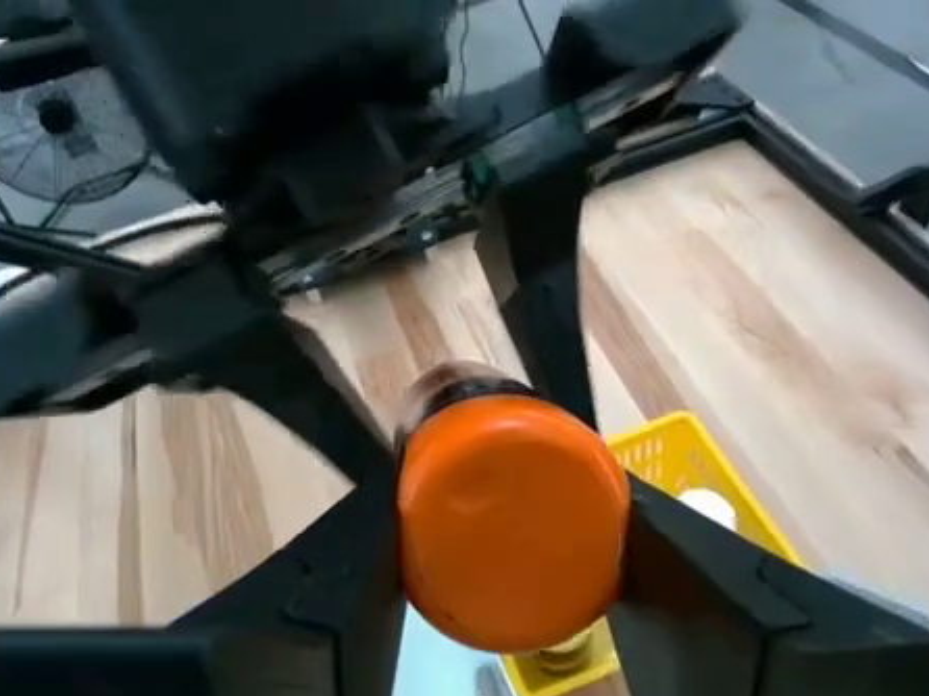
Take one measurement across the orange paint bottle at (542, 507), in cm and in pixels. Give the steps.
Physical span ~ 3.0 cm
Endpoints: (396, 507), (630, 507)
Span in the image = 630 - 396 = 234 px
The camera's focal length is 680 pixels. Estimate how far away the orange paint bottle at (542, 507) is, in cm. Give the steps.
Depth = focal length * physical span / span in the image = 680 * 3.0 / 234 = 8.7 cm
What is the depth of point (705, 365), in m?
0.478
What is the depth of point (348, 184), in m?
0.136
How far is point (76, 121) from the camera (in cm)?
209.2
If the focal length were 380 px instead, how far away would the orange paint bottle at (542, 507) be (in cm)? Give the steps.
Depth = focal length * physical span / span in the image = 380 * 3.0 / 234 = 4.9 cm
